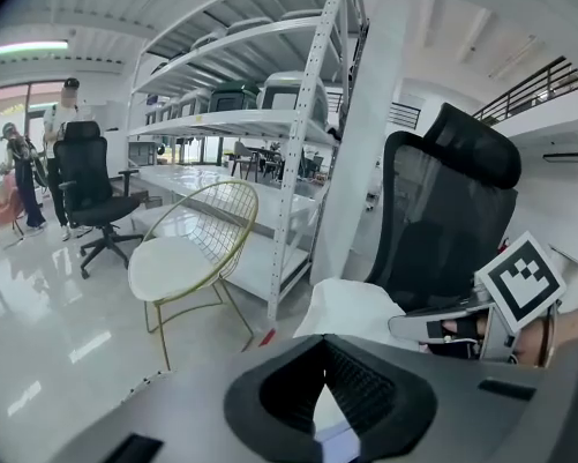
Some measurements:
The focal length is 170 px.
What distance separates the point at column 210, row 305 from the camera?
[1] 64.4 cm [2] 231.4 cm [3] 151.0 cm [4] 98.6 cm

4

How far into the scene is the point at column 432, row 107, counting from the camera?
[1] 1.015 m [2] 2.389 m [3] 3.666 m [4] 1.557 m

3

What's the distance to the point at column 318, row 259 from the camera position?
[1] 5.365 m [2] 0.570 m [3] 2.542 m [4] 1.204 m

4

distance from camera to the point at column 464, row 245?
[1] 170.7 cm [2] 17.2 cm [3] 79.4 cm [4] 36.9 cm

4

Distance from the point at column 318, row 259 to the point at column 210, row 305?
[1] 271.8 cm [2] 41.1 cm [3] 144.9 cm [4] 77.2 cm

4

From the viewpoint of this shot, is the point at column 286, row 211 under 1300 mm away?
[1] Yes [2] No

1

